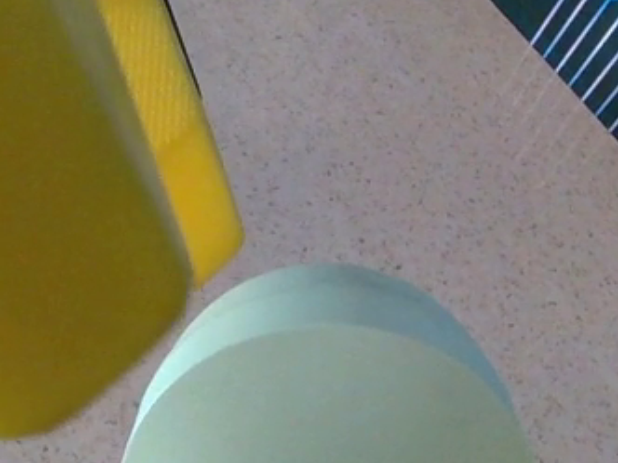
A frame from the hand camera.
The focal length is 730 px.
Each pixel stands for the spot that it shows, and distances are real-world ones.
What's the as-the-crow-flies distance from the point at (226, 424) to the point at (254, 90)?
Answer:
Roughly 449 mm.
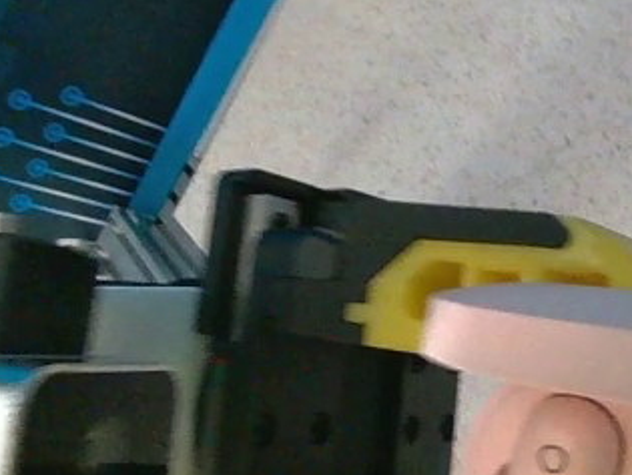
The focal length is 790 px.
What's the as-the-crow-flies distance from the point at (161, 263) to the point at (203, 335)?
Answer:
Roughly 561 mm.
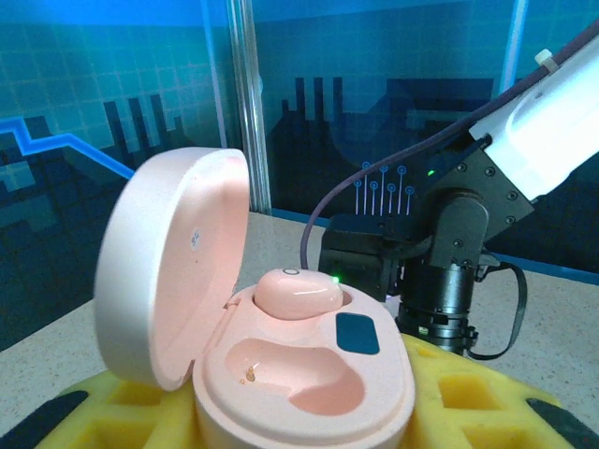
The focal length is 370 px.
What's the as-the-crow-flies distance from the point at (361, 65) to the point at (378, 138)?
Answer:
Roughly 137 mm.
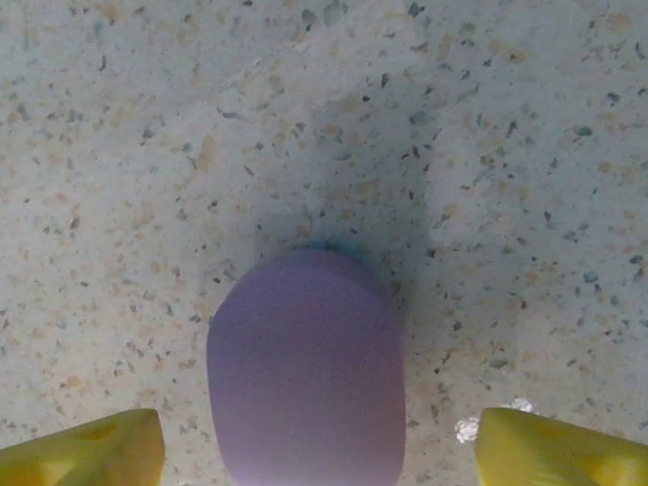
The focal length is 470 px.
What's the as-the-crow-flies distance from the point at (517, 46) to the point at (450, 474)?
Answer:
Roughly 103 mm.
